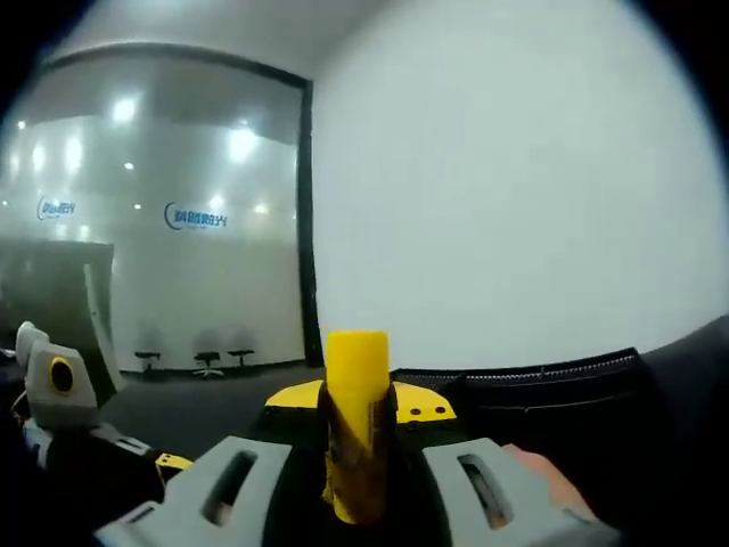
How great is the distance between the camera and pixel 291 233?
3.011 ft

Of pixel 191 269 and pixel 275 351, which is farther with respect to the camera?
pixel 275 351

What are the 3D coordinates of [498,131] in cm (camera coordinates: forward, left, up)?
(40.6, -30.3, 31.3)

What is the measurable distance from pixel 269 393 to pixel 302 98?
4.738 feet

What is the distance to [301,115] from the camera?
107.5 centimetres

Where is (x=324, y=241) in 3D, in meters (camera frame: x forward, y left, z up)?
(0.882, 0.140, 0.116)

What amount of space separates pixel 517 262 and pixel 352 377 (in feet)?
1.397

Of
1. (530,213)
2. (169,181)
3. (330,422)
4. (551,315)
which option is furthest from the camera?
(169,181)

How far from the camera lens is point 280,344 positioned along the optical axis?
0.796m

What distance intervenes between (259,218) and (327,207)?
0.265 meters

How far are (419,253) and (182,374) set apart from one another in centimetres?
78.6

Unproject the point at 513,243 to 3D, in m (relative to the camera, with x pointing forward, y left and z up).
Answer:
(0.399, -0.292, 0.056)

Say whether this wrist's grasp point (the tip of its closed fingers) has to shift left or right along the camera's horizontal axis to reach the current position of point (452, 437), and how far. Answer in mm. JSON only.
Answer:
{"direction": "right", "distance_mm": 17}

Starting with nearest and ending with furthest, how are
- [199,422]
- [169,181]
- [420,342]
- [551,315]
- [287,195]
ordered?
[199,422] < [551,315] < [420,342] < [169,181] < [287,195]

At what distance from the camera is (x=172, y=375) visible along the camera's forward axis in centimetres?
52.5

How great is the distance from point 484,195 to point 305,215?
70.7cm

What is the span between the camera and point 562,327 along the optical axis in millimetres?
315

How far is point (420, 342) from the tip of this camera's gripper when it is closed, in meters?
0.453

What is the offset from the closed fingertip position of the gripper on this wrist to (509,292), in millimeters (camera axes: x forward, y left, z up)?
(273, -273, 17)

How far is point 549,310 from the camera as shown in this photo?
0.338 meters

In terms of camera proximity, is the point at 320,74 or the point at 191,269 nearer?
the point at 191,269

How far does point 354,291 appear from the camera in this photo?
2.406 feet

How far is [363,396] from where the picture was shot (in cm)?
9.4

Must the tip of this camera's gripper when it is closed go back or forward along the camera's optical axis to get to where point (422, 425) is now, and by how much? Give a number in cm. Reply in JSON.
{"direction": "back", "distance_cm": 5.8}

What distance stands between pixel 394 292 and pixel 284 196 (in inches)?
24.66

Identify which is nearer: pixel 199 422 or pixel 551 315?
pixel 199 422

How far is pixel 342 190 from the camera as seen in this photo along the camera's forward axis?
0.813m
